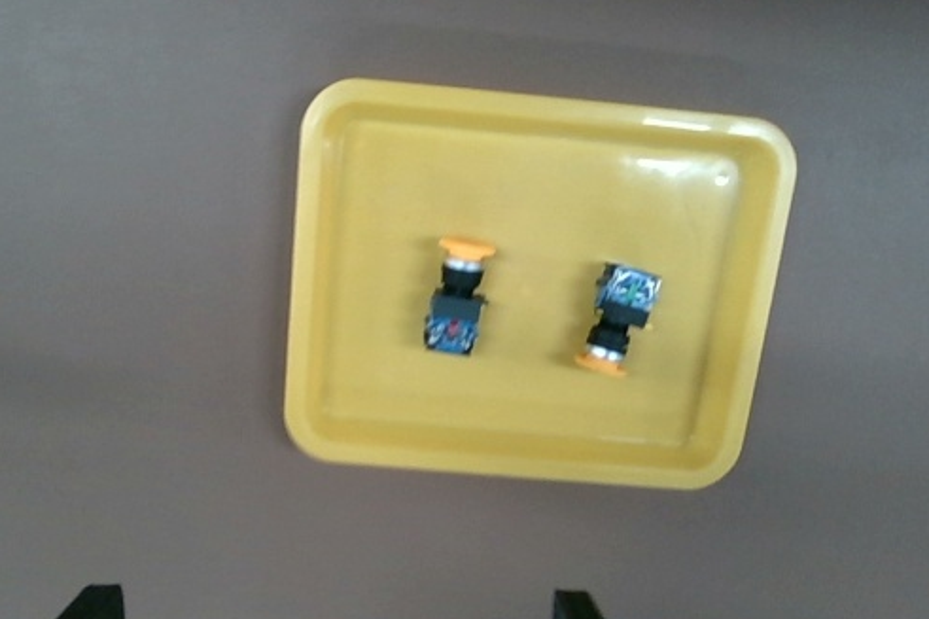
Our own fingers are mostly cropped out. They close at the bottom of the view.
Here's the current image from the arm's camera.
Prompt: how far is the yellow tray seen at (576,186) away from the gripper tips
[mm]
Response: 416 millimeters

